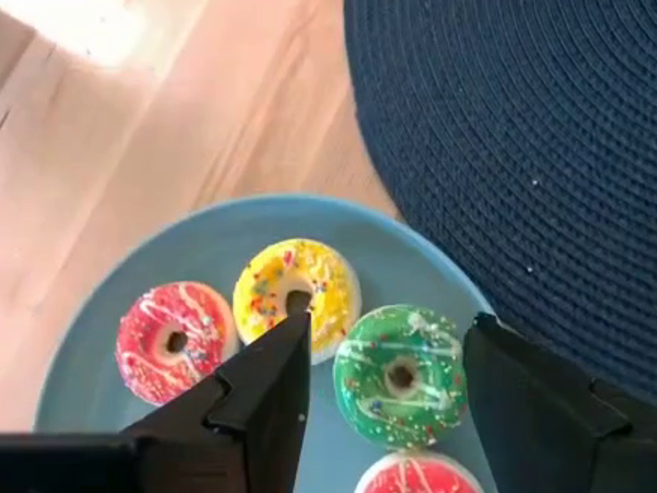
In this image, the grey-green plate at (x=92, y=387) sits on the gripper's left.
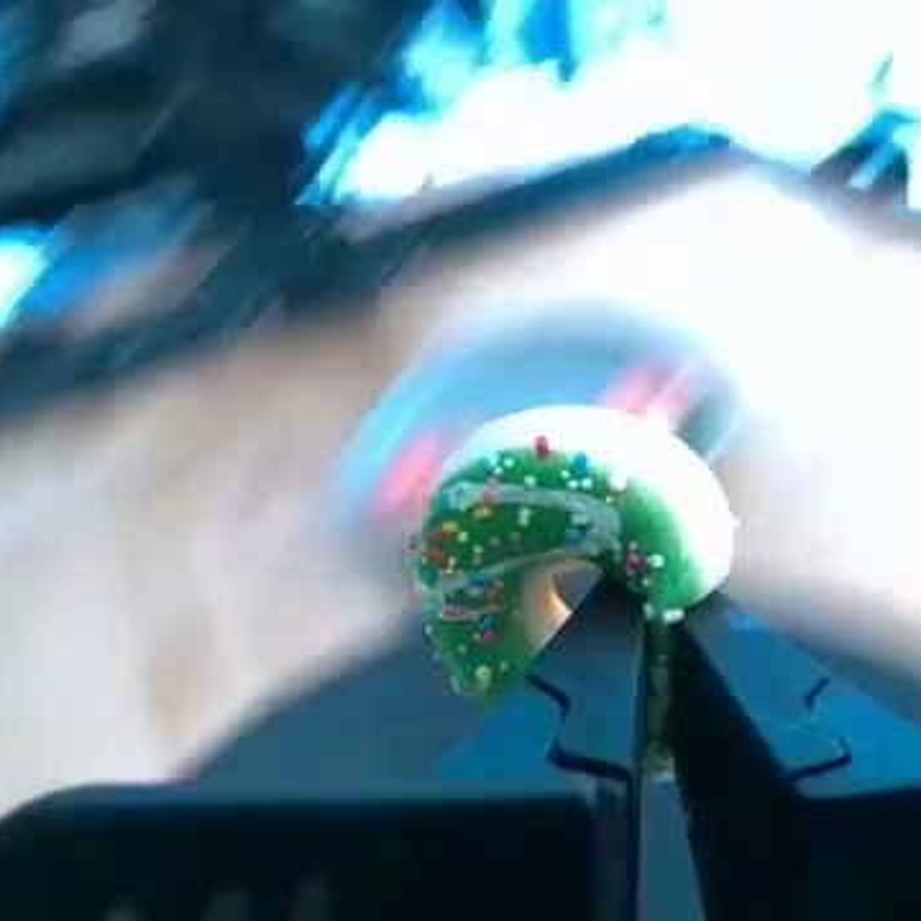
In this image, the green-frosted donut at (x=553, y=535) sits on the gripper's left.
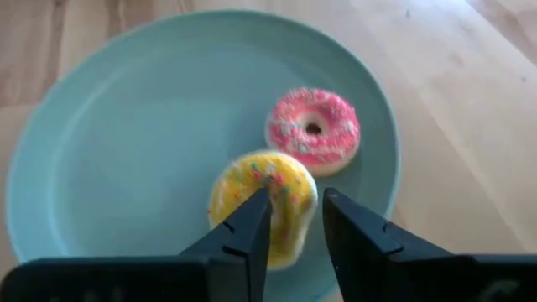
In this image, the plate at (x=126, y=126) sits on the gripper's left.
